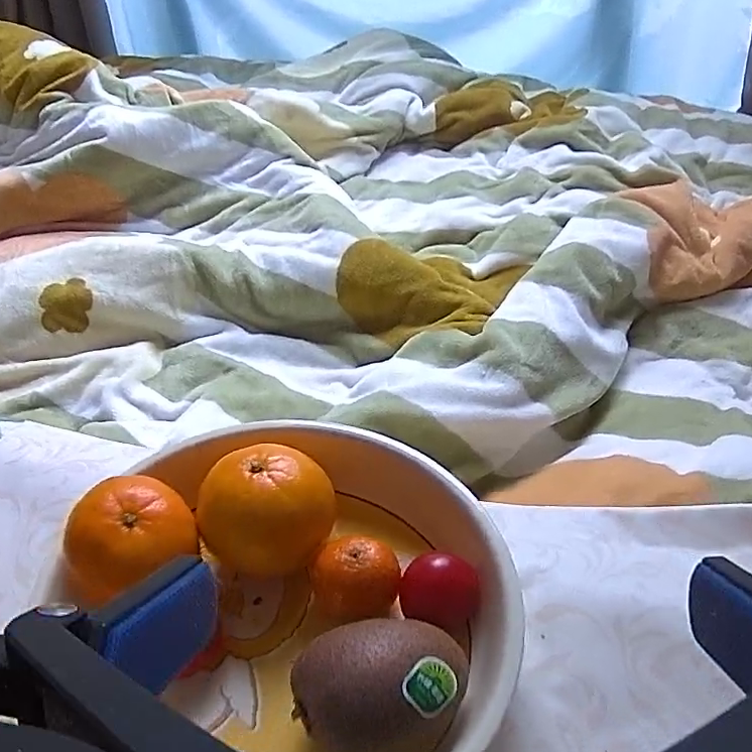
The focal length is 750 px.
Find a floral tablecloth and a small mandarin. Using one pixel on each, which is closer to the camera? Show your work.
Floral tablecloth: at (638, 573), depth ≈ 31.6 cm
Small mandarin: at (357, 578), depth ≈ 27.7 cm
Compare the depths: 27.7 < 31.6
Answer: small mandarin
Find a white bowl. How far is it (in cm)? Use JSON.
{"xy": [507, 573], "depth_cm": 27.7}
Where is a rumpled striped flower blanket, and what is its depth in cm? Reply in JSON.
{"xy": [335, 269], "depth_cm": 70.7}
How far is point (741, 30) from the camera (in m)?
1.225
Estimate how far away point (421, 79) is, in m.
1.076
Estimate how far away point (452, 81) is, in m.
1.095
